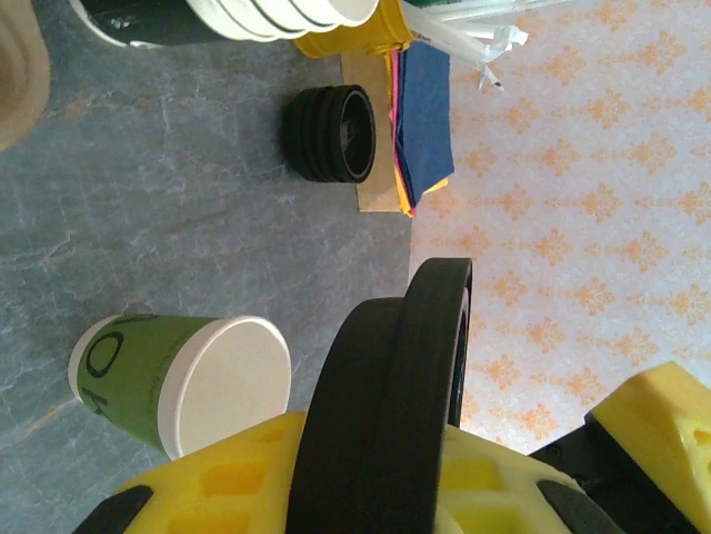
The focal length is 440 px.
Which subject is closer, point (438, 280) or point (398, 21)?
point (438, 280)

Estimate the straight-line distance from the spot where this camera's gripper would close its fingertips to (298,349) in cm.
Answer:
38.6

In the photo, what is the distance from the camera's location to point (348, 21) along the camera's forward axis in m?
0.200

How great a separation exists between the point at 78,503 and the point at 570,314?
665 millimetres

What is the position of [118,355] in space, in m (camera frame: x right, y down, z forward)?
(-0.125, 0.047, 0.233)

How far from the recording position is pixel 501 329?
732 mm

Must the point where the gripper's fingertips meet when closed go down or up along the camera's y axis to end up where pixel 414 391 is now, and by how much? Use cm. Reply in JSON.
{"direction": "up", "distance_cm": 1.7}

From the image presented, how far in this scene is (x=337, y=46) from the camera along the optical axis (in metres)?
0.418

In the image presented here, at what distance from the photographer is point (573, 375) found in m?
0.683

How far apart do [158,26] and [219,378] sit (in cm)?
19.0

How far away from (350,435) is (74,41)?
28.7 cm

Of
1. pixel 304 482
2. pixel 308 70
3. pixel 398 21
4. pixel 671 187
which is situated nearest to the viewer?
pixel 304 482

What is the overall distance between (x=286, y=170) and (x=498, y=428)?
0.574 m

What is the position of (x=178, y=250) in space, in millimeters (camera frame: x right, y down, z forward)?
(-127, -13, 322)

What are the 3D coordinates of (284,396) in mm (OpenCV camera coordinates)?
(-40, 78, 265)

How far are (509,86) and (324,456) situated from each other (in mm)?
780

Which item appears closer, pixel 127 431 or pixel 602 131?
pixel 127 431

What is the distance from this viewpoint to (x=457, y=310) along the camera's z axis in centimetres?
7.2

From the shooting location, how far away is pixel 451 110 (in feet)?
2.506

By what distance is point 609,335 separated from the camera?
2.160 feet

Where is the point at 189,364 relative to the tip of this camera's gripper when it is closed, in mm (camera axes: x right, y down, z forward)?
(-76, 10, 110)

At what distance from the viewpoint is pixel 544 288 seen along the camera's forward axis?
0.699m

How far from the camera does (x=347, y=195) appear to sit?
0.538 m

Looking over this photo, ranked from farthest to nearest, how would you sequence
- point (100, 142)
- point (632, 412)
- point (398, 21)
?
point (398, 21) → point (100, 142) → point (632, 412)

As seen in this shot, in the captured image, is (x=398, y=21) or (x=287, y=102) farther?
(x=287, y=102)

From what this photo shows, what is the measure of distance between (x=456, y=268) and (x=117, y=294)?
0.263 metres

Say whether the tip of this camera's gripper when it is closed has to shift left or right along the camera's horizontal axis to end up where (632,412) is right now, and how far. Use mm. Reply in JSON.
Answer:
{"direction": "right", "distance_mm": 91}
